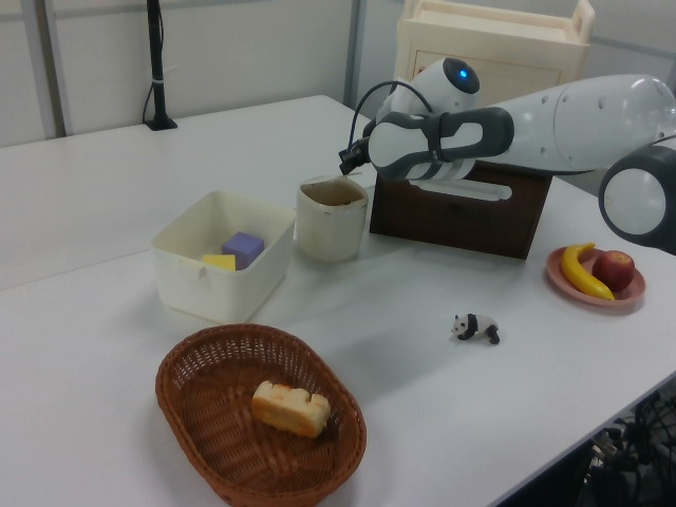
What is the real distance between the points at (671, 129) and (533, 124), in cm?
15.2
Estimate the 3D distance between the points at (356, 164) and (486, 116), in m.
0.42
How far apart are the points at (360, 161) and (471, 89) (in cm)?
28.6
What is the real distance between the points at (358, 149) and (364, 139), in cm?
2.7
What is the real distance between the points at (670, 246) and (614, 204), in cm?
6.7
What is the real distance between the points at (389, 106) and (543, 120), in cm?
34.1
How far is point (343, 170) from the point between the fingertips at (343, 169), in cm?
2.2
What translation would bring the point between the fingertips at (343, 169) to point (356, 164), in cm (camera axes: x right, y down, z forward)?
2.3, -0.2, -6.1
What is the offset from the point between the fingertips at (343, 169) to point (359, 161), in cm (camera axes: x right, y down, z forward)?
2.9, -0.7, -6.4
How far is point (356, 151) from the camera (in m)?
1.16
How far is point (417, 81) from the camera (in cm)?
100.1
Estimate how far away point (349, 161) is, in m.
1.17
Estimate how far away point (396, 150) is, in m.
0.92
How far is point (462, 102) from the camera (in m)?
0.96
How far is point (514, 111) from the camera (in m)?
0.80
